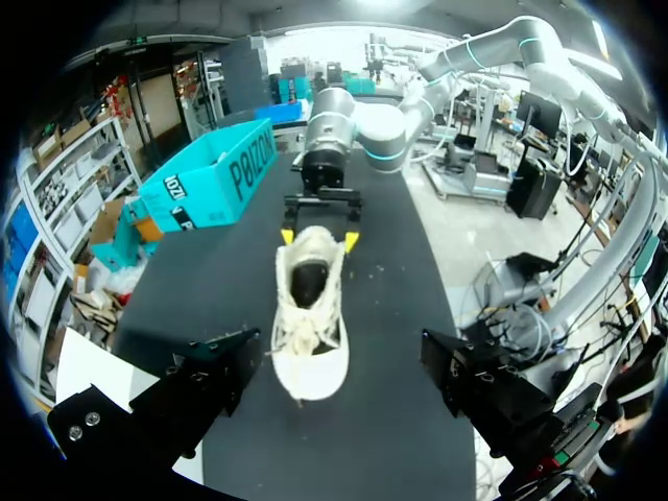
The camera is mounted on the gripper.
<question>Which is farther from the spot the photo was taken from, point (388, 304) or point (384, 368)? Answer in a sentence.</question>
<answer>Of point (388, 304) and point (384, 368), the camera is farther from point (388, 304).</answer>
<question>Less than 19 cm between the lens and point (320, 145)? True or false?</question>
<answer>False</answer>
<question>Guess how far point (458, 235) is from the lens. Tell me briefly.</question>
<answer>In camera coordinates, point (458, 235) has a depth of 148.9 cm.</answer>
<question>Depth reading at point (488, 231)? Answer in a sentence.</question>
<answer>The distance between the camera and point (488, 231) comes out to 152.6 cm.</answer>
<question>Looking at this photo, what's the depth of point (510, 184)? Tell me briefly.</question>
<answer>Along the camera's viewing axis, point (510, 184) is 157.5 cm out.</answer>
